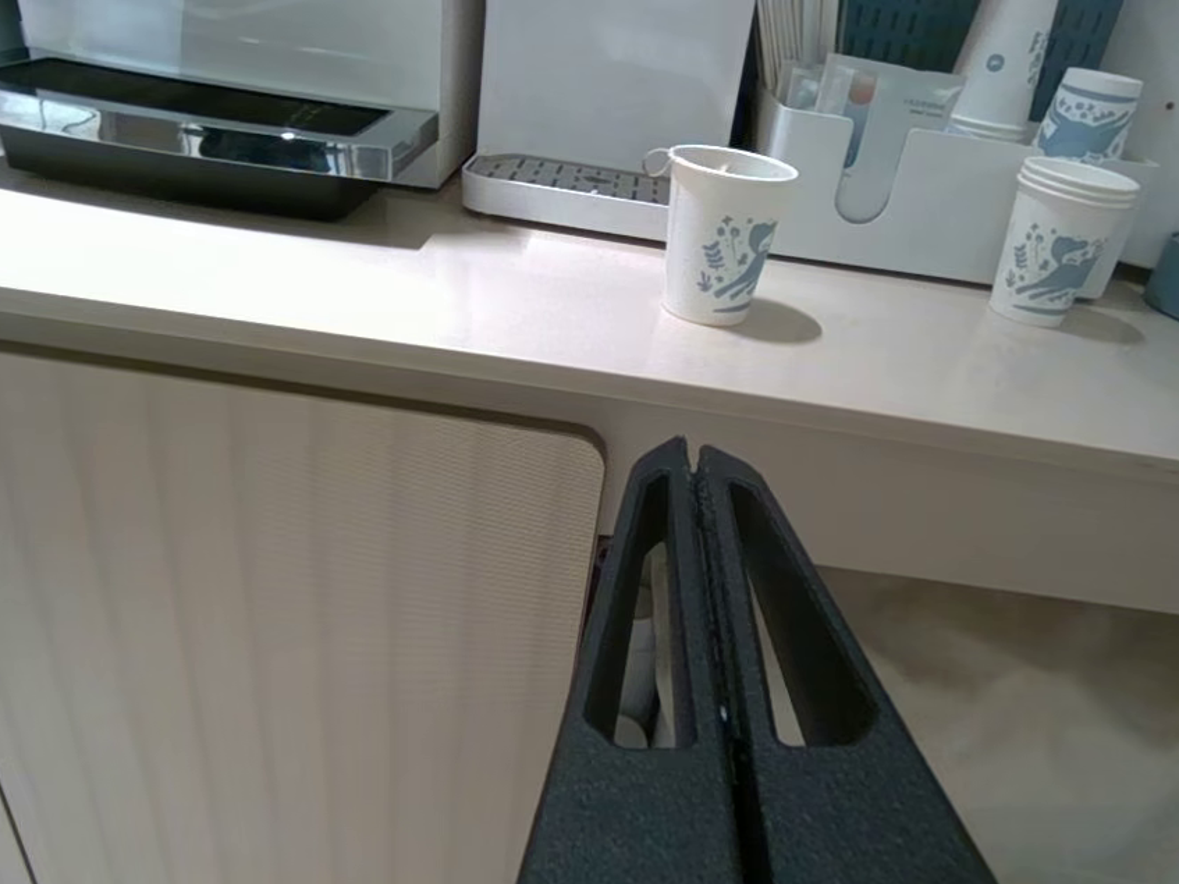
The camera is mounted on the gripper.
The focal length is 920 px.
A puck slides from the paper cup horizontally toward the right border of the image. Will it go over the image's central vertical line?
no
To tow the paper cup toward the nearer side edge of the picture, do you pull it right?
yes
